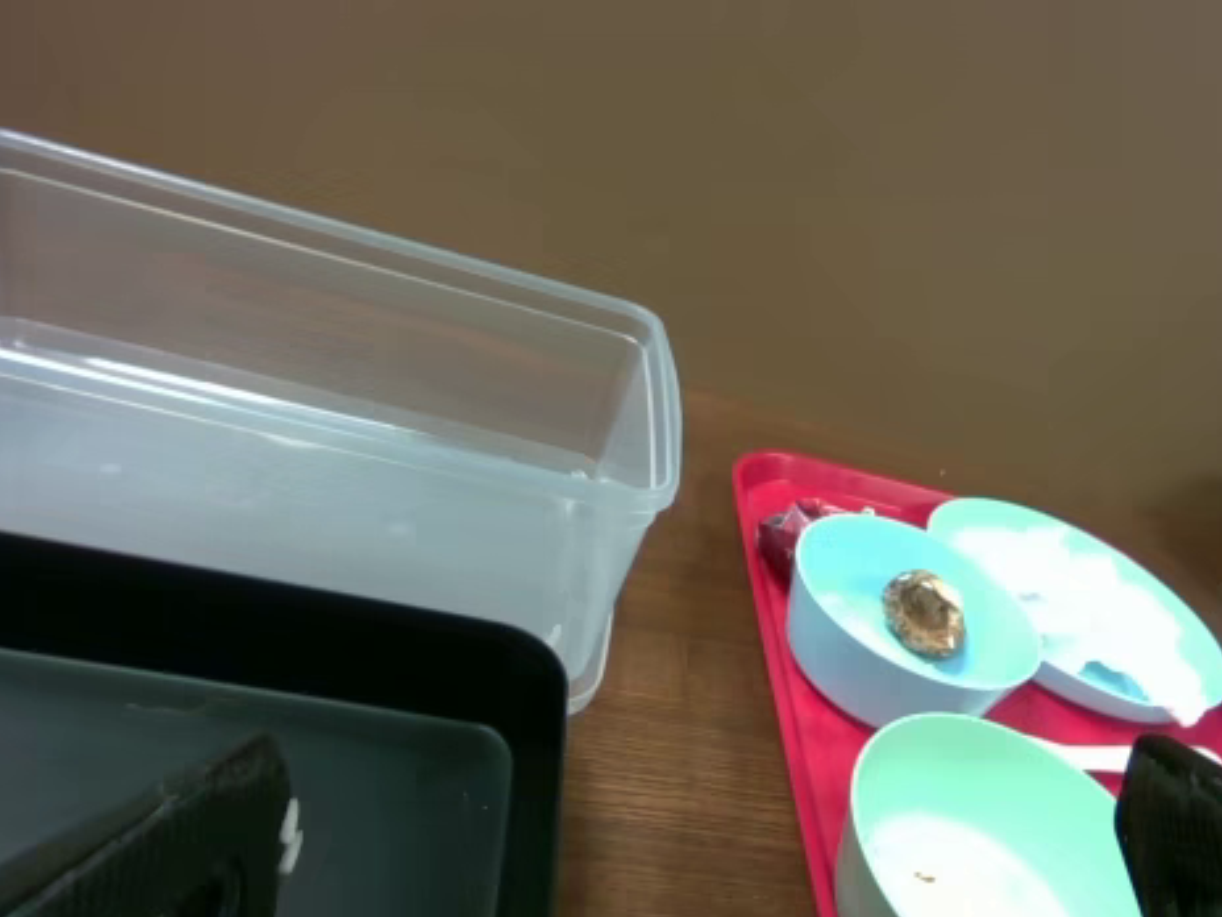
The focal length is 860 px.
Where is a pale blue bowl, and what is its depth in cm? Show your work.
Pixel: (878, 681)
Edge pixels: (798, 542), (989, 708)
Size in the image = √((989 − 798)² + (708 − 542)²) = 253 px
Real size ≈ 10.9 cm
Depth = focal length × real size / size in the image = 860 × 10.9 / 253 = 37.1 cm
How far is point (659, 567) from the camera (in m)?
0.427
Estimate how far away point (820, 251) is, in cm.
58.4
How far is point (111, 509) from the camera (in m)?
0.268
